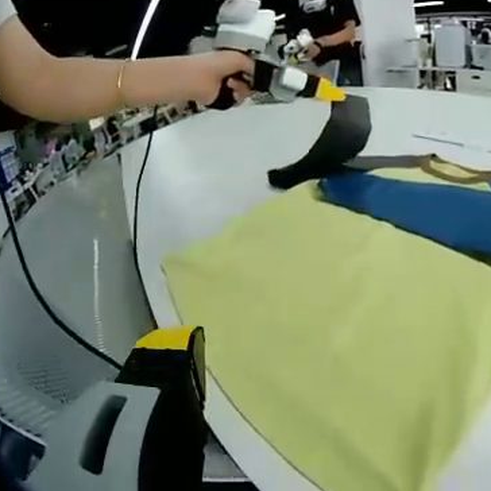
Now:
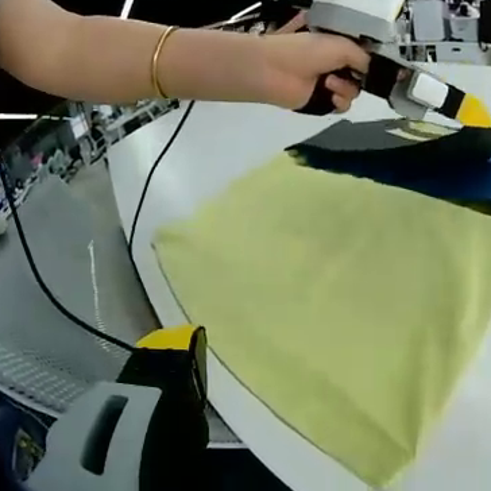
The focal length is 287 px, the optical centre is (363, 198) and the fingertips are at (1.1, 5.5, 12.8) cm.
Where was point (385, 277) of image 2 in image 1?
[397, 330]
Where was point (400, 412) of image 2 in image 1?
[406, 465]
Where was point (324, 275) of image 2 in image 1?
[336, 321]
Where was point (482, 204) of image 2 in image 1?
out of view
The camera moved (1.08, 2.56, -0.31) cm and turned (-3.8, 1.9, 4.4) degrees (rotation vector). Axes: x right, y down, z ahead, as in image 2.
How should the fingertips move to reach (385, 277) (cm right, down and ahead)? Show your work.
Same point in image 1: (397, 330)
Lens distortion: too large to triangulate
Depth ≈ 20.6 cm
Right of the camera = (x - centre x) × depth / focal length = (385 - 363) × 20.6 / 287 = 1.6 cm
Down from the camera = (y - centre y) × depth / focal length = (277 - 198) × 20.6 / 287 = 5.7 cm
Offset = (right, down, depth) - fingertips = (1.6, 5.7, 20.6) - (1.1, 5.5, 12.8) = (0.5, 0.2, 7.8) cm
Would the fingertips close on that exact spot? no
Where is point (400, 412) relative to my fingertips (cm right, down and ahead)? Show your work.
Same point in image 1: (406, 465)
Lens distortion: too large to triangulate
Depth ≈ 12.3 cm
Right of the camera ≈ 2.0 cm
Down from the camera ≈ 11.6 cm
Offset = (right, down, depth) - fingertips = (2.0, 11.6, 12.3) - (1.1, 5.5, 12.8) = (0.9, 6.1, -0.5) cm
Would the fingertips close on that exact spot? no
